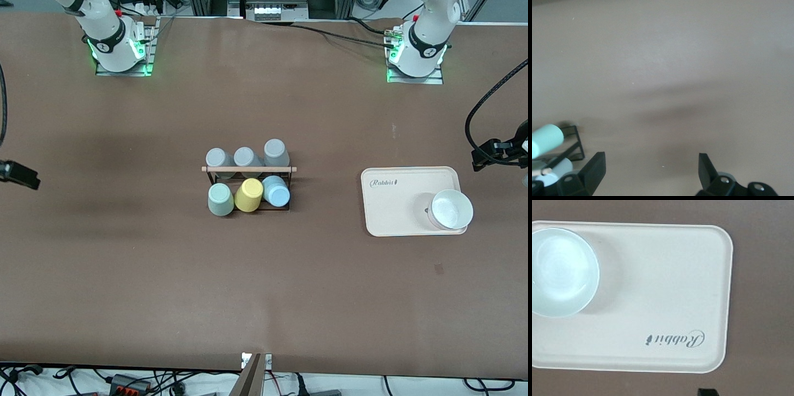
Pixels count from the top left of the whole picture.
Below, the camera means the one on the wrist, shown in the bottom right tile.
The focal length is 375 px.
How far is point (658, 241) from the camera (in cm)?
53.3
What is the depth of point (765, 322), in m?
0.548
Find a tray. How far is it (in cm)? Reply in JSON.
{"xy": [667, 299], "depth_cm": 54.5}
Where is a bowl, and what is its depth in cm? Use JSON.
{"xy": [554, 274], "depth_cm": 53.0}
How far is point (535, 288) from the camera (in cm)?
52.0
